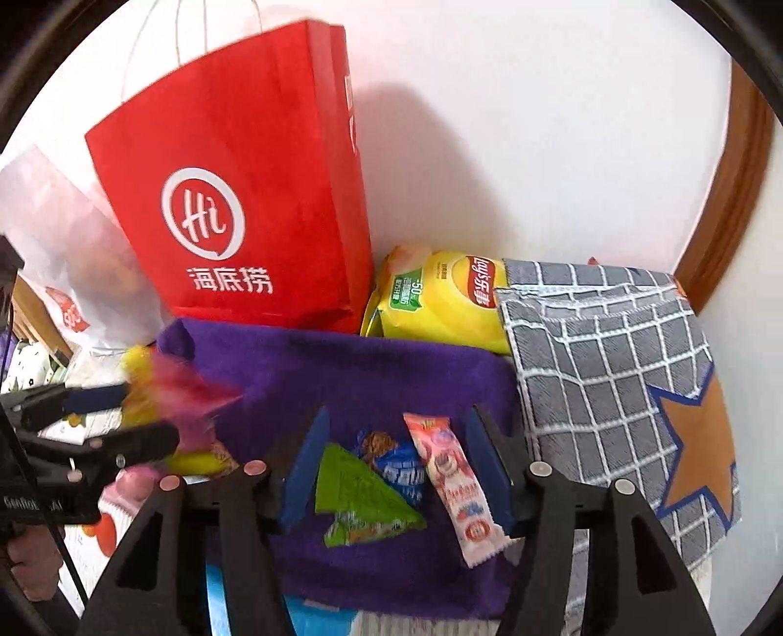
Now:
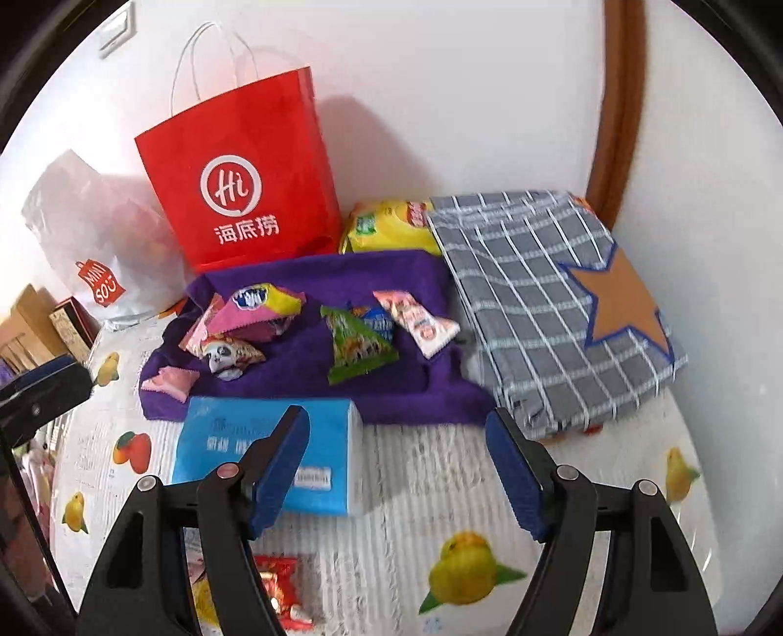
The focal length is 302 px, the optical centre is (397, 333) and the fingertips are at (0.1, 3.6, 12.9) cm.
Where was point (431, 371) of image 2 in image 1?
[471, 575]
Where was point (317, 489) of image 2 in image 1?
out of view
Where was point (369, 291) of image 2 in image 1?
[398, 409]
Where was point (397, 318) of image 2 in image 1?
[435, 481]
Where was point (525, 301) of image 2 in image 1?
[609, 457]
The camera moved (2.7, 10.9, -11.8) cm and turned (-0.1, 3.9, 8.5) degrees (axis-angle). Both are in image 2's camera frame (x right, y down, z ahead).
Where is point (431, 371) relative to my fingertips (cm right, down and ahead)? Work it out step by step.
In image 1: (471, 575)
Lens distortion: too large to triangulate
Depth by eye ~ 26.3 cm
Right of the camera = (x - centre x) * depth / focal length = (431 - 397) * 26.3 / 302 = 3.0 cm
Down from the camera = (y - centre y) * depth / focal length = (371 - 333) * 26.3 / 302 = 3.3 cm
From the fingertips = (right, down, depth) - fingertips = (3.0, 3.3, 26.3) - (0.1, 3.6, 12.9) = (2.9, -0.3, 13.4) cm
Between the fingers? no
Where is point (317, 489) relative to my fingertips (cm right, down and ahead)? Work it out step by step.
In image 1: out of view, so can't triangulate
Depth by eye ~ 17.5 cm
Right of the camera ~ -5.3 cm
Down from the camera ~ 10.3 cm
From the fingertips = (right, down, depth) - fingertips = (-5.3, 10.3, 17.5) - (0.1, 3.6, 12.9) = (-5.4, 6.7, 4.6) cm
Between the fingers? no
